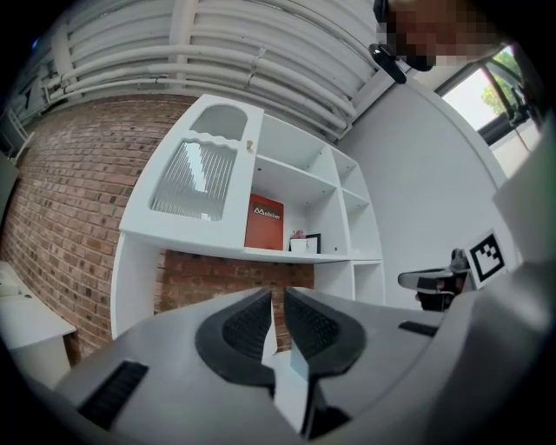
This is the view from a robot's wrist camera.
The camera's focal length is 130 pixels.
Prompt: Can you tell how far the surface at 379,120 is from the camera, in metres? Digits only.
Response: 0.923

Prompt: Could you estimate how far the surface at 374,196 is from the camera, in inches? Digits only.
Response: 38.0

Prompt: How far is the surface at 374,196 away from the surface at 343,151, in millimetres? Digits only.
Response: 744

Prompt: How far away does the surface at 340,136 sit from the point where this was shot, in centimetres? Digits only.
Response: 121.3

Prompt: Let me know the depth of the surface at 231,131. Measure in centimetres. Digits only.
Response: 40.0

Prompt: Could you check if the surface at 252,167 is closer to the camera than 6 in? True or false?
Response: False.

